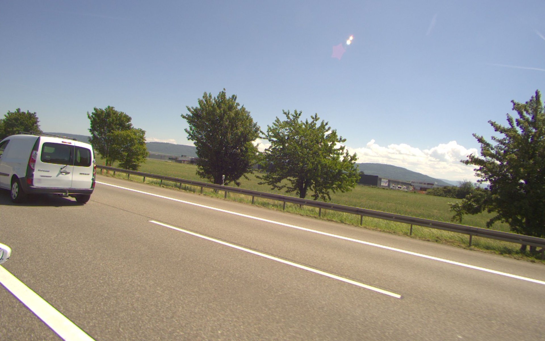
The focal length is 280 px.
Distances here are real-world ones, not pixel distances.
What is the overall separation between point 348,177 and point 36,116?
55976 millimetres

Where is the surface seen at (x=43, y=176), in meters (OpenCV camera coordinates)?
(-5.24, -0.03, 6.38)

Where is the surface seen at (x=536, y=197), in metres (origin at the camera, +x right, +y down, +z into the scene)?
(10.83, 0.76, 11.52)

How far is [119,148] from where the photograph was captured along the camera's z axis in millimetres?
31006

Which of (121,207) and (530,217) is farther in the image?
(530,217)

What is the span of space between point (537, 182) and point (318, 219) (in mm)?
9902

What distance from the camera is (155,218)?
7.82 metres

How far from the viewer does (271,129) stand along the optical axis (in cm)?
1968

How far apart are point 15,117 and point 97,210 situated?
179 feet

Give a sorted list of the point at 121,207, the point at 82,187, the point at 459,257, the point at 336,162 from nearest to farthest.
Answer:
the point at 82,187 < the point at 459,257 < the point at 121,207 < the point at 336,162

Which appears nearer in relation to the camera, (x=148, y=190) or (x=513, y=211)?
(x=513, y=211)

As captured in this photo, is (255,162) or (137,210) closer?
(137,210)

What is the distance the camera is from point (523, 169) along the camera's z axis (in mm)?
13746

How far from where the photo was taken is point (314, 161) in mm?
18626

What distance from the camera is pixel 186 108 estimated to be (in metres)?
24.2

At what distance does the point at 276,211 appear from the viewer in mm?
13641

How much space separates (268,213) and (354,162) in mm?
8202

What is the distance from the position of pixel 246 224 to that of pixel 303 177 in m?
11.3

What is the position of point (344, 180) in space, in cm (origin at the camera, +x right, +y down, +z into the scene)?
(484, 17, 1918)

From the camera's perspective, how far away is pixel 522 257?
366 inches

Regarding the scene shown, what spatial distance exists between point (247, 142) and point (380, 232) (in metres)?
13.8

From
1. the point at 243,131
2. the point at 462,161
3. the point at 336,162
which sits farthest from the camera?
the point at 243,131

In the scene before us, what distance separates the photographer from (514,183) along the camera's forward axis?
1194 cm
